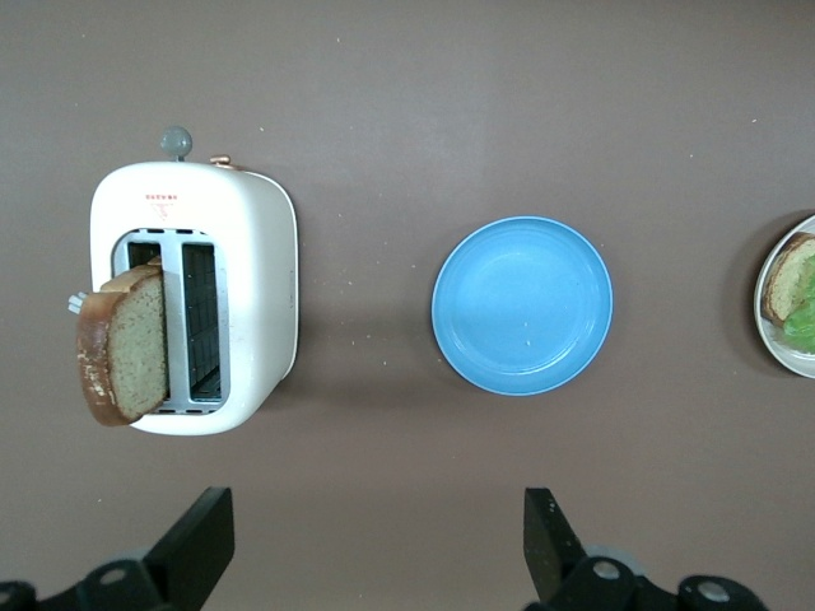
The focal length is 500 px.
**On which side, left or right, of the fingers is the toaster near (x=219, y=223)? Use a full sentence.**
From the hand's current position, the toaster near (x=219, y=223) is to the left.

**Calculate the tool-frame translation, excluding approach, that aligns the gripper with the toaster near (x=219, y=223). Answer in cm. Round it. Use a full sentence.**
The alignment correction needed for the toaster near (x=219, y=223) in gripper coordinates is 14 centimetres to the left and 11 centimetres up.

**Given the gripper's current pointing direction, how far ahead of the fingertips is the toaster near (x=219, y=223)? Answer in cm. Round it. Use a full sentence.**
Counting only the direction the gripper points, the toaster near (x=219, y=223) is ahead of the jaw tips by 22 centimetres.

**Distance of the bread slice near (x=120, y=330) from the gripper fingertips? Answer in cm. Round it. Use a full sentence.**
The Euclidean distance from the gripper fingertips to the bread slice near (x=120, y=330) is 25 centimetres.

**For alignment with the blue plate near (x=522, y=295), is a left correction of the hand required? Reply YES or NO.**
NO

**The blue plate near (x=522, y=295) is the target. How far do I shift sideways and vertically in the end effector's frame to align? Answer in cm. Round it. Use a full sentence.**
The alignment correction needed for the blue plate near (x=522, y=295) in the gripper's frame is 13 centimetres to the right and 5 centimetres up.

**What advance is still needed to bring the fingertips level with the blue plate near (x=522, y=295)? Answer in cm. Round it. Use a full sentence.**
Moving straight along its axis, the tool tip reaches the level of the blue plate near (x=522, y=295) after 39 centimetres.

